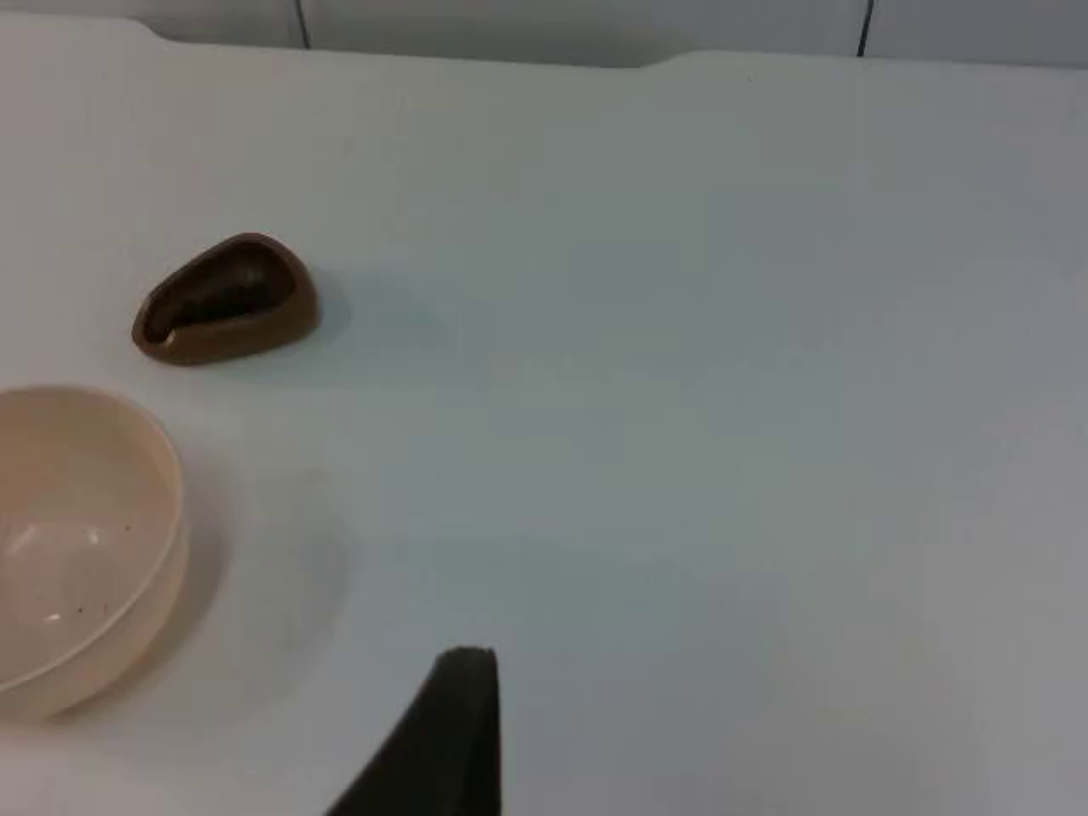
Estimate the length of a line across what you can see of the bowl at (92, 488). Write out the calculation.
Actual span ≈ 12.8 cm
Edge pixels: (94, 391), (94, 692)
Apparent span = 692 - 391 = 301 px
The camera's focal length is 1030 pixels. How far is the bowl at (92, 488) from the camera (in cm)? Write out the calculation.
Distance = focal length * actual span / apparent span = 1030 * 12.8 / 301 = 43.8 cm
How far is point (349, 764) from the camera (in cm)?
40.0
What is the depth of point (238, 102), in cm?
70.3
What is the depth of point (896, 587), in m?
0.44
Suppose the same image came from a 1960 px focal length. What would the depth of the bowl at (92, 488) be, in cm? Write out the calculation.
Distance = focal length * actual span / apparent span = 1960 * 12.8 / 301 = 83.3 cm
